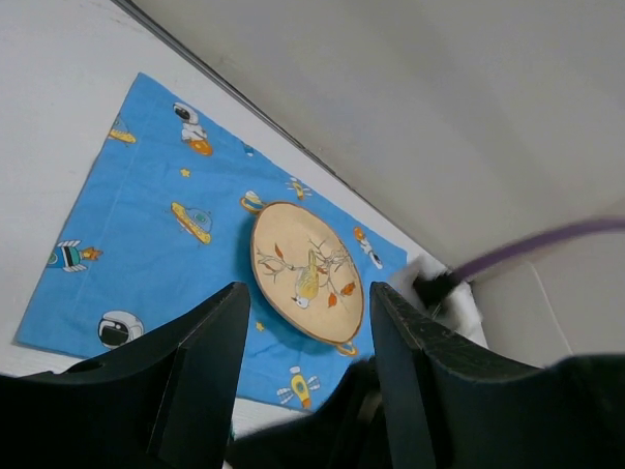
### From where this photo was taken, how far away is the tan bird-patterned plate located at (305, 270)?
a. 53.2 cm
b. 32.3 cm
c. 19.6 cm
a. 53.2 cm

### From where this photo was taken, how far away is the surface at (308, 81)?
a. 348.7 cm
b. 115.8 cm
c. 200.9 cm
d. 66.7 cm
d. 66.7 cm

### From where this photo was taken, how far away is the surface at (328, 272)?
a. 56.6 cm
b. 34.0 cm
a. 56.6 cm

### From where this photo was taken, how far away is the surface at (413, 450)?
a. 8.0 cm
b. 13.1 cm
a. 8.0 cm

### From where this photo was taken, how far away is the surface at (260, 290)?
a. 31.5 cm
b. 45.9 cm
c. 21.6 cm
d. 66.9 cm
b. 45.9 cm

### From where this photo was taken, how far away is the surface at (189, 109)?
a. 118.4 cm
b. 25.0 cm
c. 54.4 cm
c. 54.4 cm

